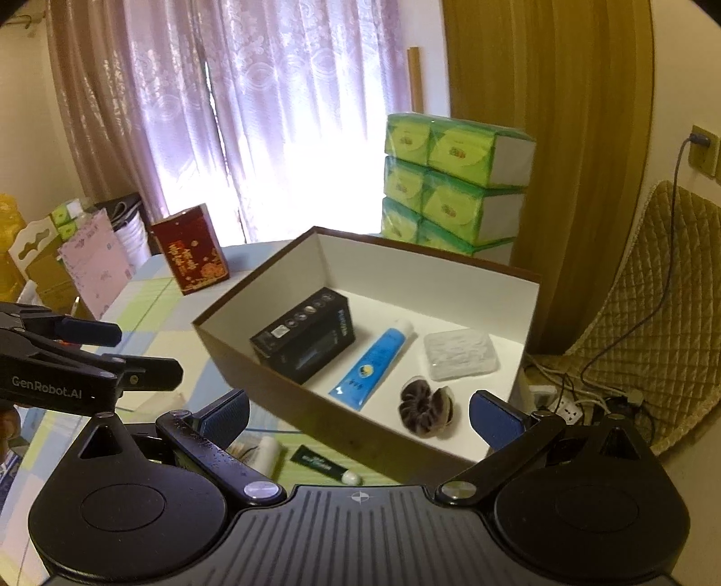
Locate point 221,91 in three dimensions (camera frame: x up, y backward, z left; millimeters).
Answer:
(909, -1078, 580)

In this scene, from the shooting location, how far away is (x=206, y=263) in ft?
1.884

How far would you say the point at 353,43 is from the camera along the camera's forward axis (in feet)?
3.203

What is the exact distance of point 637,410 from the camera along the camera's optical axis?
53.9 cm

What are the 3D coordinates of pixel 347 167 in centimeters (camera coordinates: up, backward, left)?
(62.7, -136.3, 6.5)

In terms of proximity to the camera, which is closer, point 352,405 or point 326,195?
point 352,405

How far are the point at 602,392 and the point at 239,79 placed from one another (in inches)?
63.76

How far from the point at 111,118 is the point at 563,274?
1.912 m

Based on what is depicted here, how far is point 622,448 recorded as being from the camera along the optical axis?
0.213 ft

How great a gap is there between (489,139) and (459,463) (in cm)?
37.2

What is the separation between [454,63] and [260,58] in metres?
0.970

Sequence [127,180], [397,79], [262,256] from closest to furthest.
[262,256]
[397,79]
[127,180]

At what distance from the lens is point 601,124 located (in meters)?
0.490

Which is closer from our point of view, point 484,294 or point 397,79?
point 484,294

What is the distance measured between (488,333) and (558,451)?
354 mm

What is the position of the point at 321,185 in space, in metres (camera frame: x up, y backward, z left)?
(0.563, -1.408, 0.184)

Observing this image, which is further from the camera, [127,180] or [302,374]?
[127,180]

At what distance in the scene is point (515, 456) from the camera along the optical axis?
0.223ft

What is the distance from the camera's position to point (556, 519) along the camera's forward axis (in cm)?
4.5

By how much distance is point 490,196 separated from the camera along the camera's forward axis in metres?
0.410

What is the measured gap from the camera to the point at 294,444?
1.174ft

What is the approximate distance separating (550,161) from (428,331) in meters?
0.457

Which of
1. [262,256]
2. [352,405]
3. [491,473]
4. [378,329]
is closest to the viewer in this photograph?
[491,473]
